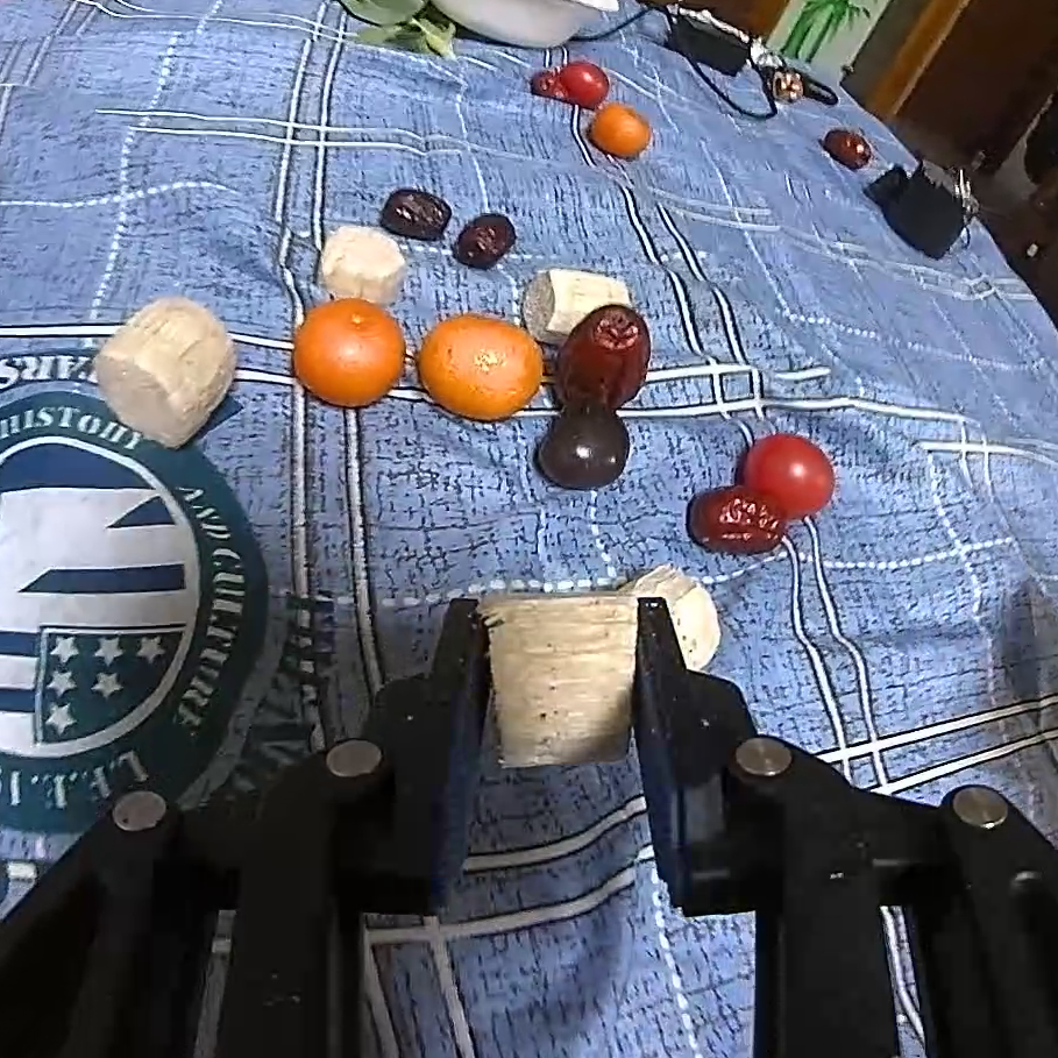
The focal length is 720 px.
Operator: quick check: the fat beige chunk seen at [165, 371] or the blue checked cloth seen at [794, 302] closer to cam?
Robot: Should be the fat beige chunk.
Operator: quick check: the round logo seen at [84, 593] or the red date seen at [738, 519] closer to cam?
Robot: Should be the round logo.
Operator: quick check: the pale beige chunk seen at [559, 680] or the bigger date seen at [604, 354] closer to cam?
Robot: Should be the pale beige chunk.
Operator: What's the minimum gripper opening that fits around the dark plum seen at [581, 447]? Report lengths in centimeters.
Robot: Just about 2.8 cm.
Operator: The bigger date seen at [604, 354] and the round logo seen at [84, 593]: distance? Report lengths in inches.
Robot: Close to 6.2 in.
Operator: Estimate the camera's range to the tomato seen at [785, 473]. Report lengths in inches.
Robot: 8.9 in or so.
